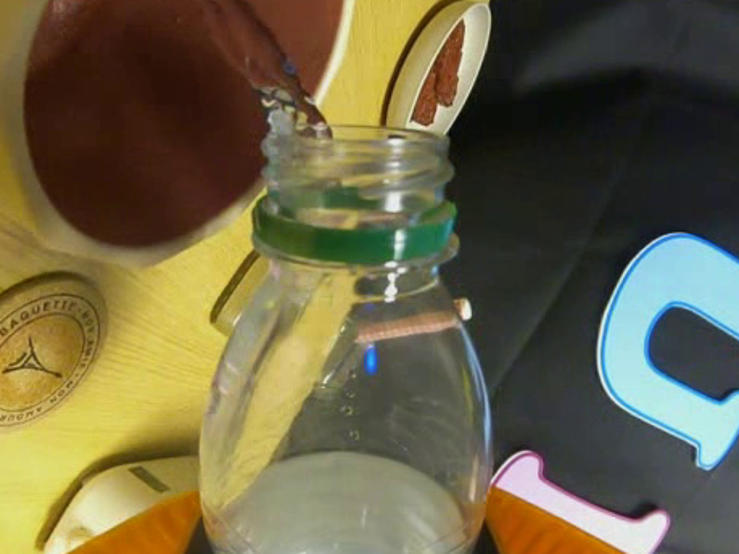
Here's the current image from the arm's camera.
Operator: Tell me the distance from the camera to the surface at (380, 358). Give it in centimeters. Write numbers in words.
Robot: eight centimetres
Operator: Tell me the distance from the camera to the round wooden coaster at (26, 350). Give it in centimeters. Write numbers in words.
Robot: nineteen centimetres
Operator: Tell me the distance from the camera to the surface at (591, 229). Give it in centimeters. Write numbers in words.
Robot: seventy centimetres
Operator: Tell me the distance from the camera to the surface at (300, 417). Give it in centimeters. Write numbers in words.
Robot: eight centimetres
